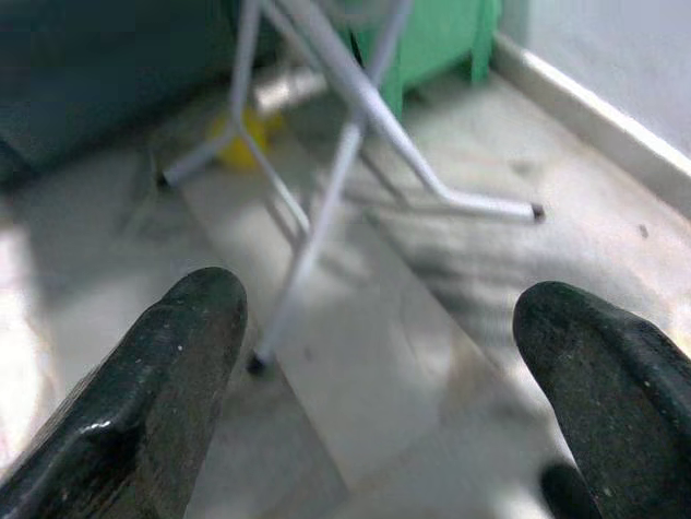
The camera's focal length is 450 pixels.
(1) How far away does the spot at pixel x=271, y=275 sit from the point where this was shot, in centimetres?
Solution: 82.7
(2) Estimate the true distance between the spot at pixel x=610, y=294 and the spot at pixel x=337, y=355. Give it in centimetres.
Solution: 48.0
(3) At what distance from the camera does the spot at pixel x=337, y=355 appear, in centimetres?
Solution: 76.5
